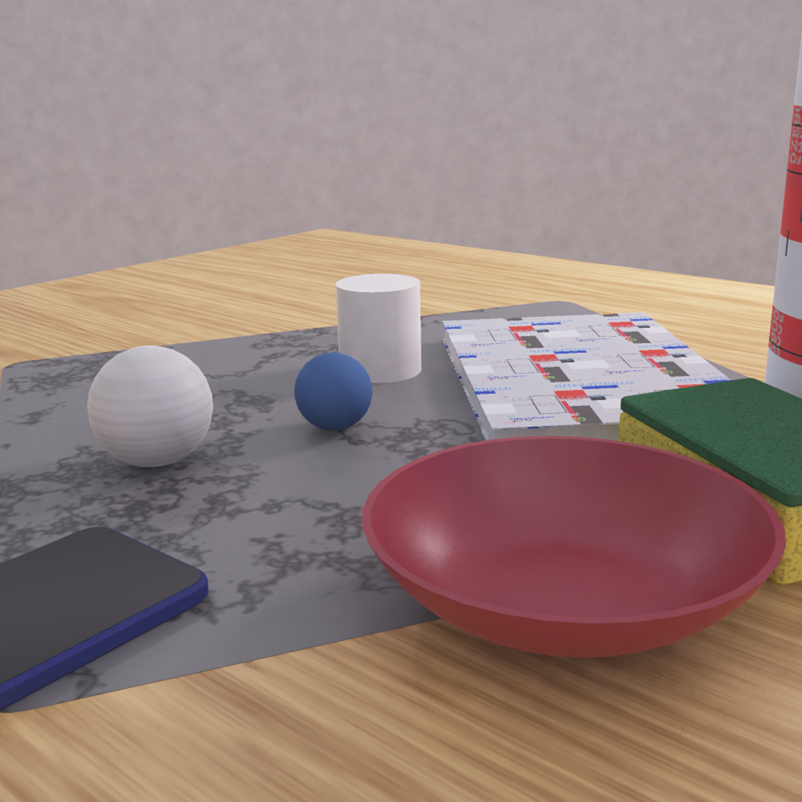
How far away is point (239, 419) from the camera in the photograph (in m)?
0.517

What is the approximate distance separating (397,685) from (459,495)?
0.322ft

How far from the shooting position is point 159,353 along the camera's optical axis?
44.0 centimetres

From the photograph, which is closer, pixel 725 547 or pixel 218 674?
pixel 218 674

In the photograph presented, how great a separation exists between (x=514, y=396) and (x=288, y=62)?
116.68 inches

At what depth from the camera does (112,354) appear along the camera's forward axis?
0.640 m

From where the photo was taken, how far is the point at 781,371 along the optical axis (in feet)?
1.522

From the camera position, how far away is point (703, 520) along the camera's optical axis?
0.350 m

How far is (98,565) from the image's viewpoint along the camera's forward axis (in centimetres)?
35.1

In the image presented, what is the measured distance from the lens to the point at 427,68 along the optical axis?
330.2cm

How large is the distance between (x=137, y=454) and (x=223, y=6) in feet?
9.882

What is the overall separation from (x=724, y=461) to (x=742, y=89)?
11.726 feet

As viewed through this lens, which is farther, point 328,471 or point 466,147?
point 466,147

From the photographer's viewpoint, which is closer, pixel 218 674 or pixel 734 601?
pixel 734 601

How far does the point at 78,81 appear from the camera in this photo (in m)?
3.104

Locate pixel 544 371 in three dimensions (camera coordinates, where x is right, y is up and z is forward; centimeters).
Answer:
(7.9, 1.6, 53.7)

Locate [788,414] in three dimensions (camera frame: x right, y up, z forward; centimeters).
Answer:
(16.0, -0.5, 39.9)
